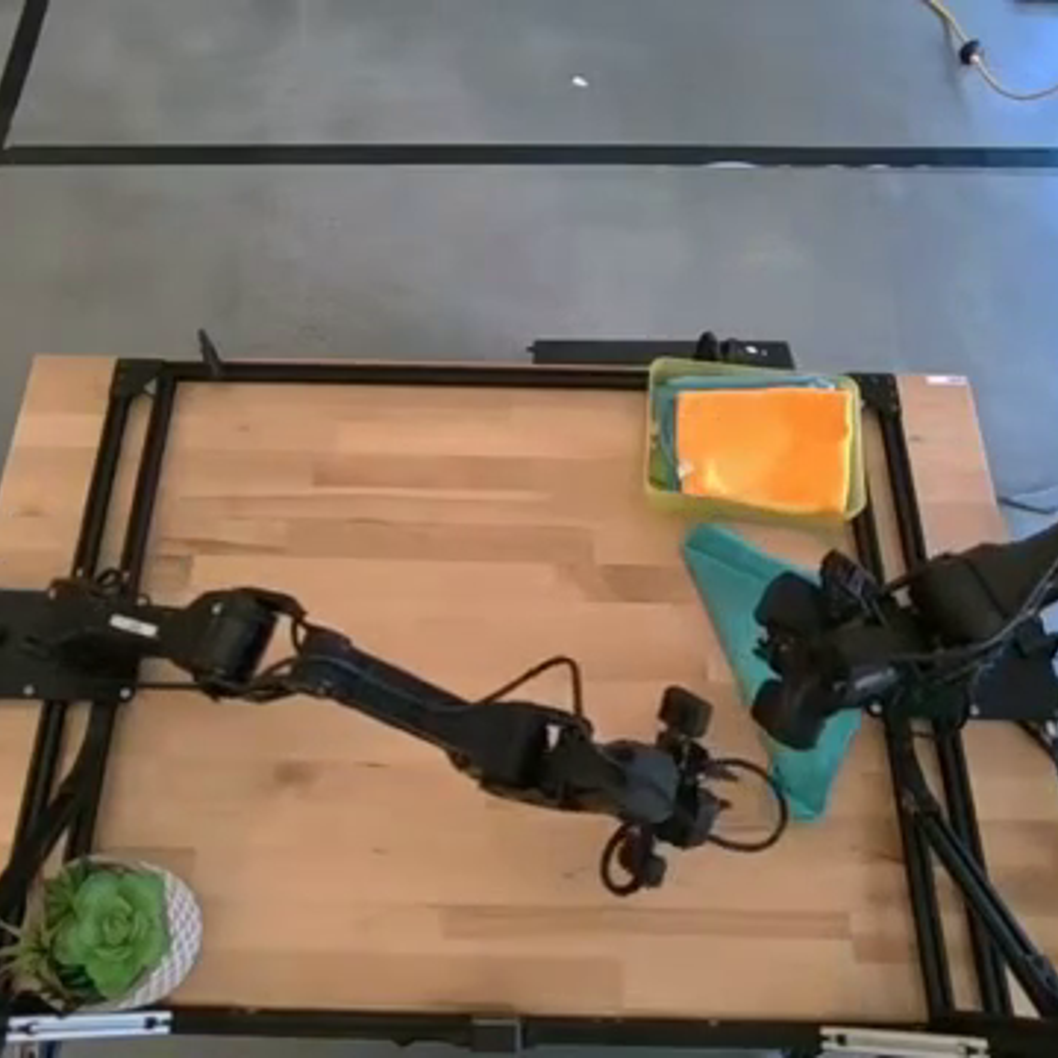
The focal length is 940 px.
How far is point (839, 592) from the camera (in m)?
0.873
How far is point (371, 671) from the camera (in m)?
0.748
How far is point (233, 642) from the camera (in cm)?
75.1
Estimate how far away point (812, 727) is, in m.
0.824
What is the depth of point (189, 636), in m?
0.773
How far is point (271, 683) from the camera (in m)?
0.730
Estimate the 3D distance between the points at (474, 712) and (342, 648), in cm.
12.6
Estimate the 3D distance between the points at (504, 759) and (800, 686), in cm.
24.7
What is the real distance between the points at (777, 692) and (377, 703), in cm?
35.1
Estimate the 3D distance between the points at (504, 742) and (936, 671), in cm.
34.0
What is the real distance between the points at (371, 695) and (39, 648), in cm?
38.3
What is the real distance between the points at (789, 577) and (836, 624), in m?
0.056
